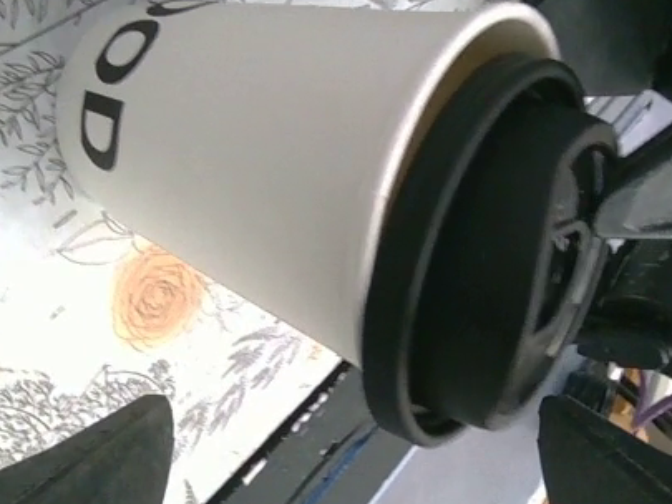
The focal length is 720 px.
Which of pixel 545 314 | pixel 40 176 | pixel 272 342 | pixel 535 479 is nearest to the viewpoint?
pixel 545 314

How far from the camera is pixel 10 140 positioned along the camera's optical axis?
18.6cm

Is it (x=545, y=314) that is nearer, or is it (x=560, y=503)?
(x=560, y=503)

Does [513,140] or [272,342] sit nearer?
[513,140]

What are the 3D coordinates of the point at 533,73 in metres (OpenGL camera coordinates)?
(0.037, 0.034, -0.136)

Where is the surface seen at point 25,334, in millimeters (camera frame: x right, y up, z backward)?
(-88, -24, -206)

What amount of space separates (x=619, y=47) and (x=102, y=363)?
0.19 meters

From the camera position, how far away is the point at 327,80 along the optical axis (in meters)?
0.14

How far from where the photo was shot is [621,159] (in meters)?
0.16

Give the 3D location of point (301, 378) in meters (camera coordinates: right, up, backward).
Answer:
(-0.016, -0.060, -0.333)

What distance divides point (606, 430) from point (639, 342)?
1.015 feet

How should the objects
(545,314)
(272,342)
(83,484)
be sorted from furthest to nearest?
(272,342), (545,314), (83,484)

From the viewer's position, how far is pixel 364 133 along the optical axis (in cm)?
13.1

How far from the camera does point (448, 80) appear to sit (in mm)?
138

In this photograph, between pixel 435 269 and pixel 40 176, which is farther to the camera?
pixel 40 176

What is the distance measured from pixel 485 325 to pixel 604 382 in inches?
28.39

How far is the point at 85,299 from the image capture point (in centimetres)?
22.0

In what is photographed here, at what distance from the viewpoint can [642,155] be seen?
0.16 meters

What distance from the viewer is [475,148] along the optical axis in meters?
0.12

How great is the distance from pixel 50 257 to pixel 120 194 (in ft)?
0.12

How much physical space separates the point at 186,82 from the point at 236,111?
0.065 ft

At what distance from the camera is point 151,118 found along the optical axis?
0.17 metres
